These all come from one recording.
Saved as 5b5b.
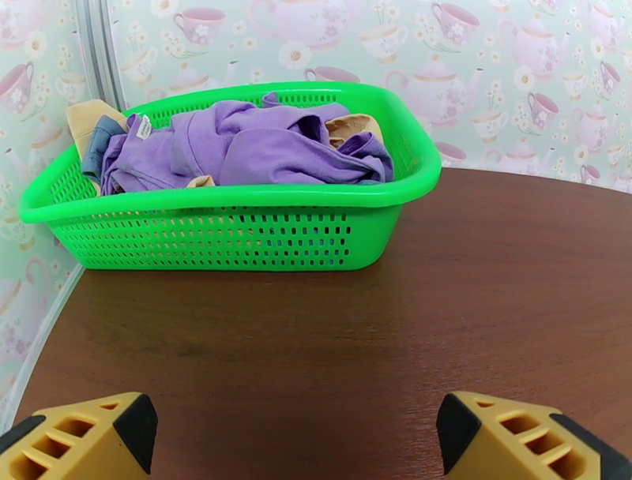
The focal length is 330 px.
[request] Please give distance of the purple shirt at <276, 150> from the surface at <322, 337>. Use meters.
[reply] 0.134 meters
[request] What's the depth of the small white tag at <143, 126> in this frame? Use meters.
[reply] 0.296 meters.
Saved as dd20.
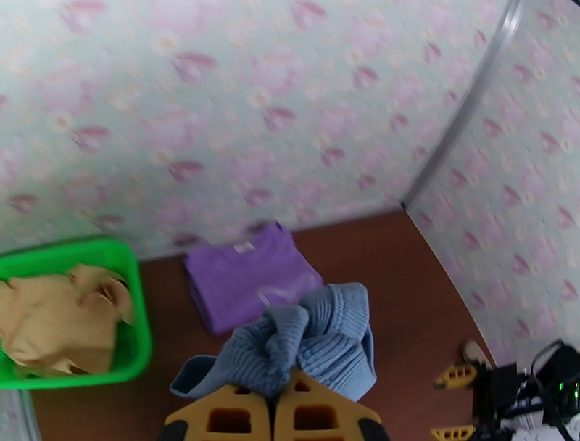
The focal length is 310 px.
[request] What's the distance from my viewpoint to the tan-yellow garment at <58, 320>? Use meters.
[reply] I'd say 0.437 meters.
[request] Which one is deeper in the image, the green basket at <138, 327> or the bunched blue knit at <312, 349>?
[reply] The green basket sits farther back.
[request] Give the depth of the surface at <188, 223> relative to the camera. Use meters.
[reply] Somewhere near 0.635 meters.
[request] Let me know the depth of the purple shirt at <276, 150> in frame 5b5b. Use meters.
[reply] Depth: 0.227 meters.
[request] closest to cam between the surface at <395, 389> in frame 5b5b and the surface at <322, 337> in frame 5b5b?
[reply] Pretty sure it's the surface at <395, 389> in frame 5b5b.
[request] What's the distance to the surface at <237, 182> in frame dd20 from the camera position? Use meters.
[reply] It's about 0.602 meters away.
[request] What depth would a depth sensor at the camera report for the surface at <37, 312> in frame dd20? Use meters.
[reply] It's 0.425 meters away.
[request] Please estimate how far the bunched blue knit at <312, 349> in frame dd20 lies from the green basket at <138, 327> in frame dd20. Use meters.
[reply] Around 0.441 meters.
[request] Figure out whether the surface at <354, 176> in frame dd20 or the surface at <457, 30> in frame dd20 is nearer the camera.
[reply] the surface at <457, 30> in frame dd20
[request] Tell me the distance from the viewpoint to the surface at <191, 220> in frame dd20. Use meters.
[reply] Depth: 0.632 meters.
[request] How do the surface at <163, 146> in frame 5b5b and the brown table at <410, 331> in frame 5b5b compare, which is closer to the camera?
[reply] The brown table at <410, 331> in frame 5b5b is nearer.
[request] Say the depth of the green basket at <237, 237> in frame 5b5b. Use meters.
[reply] I'd say 0.228 meters.
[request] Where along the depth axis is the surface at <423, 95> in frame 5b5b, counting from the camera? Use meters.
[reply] Its depth is about 0.371 meters.
